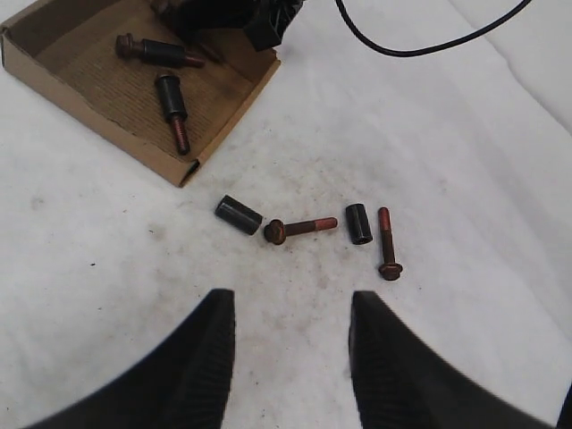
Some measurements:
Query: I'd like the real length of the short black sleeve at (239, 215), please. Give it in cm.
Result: 3.5cm
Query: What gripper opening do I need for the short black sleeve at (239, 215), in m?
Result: 0.017m
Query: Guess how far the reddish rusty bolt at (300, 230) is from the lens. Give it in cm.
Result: 35.9cm
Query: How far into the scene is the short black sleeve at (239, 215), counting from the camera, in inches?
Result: 13.0in
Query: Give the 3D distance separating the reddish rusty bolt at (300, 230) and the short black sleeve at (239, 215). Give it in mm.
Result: 57mm
